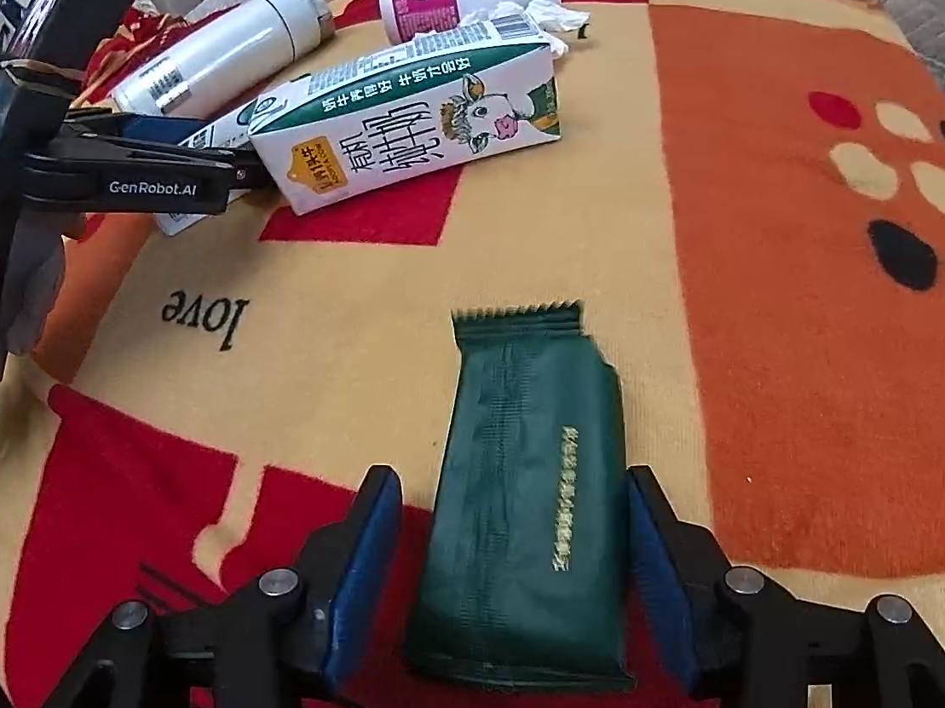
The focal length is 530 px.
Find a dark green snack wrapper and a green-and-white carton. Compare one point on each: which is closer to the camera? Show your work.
Dark green snack wrapper: at (521, 583), depth ≈ 10.0 cm
Green-and-white carton: at (432, 102), depth ≈ 17.8 cm
Comparison: 10.0 < 17.8
Closer to the camera: dark green snack wrapper
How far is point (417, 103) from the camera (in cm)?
17.7
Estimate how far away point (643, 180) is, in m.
0.184
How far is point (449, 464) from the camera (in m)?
0.121
